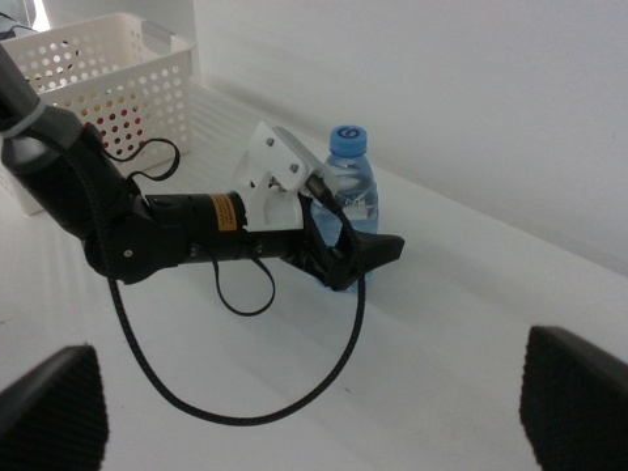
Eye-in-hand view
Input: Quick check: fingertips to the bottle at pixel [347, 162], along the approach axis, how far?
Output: The along-axis distance from the fingertips to the bottle at pixel [347, 162] works out to 15.6 in.
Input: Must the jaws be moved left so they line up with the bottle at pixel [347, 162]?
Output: no
